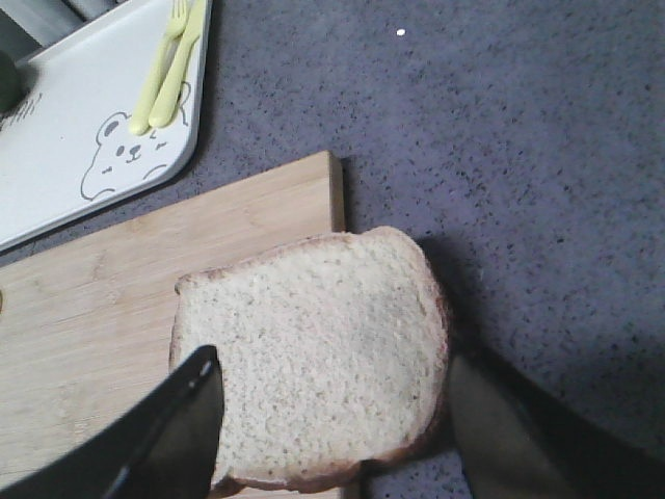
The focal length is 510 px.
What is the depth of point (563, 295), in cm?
21.0
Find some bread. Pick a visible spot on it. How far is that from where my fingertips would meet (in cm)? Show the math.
Where the fingertips would meet: pixel (342, 377), depth ≈ 11.7 cm
Bread: pixel (313, 343), depth ≈ 21.7 cm
Ahead = object depth - fingertip depth = 21.7 - 11.7 = 10.0 cm
Right of the fingertips ≈ -1.0 cm
Down from the fingertips ≈ 1.3 cm
Straight-line distance = √(ahead² + right² + down²) = √(10.0² + (-1.0)² + 1.3²) = 10.1 cm
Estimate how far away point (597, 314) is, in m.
0.201
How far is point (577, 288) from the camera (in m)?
0.209
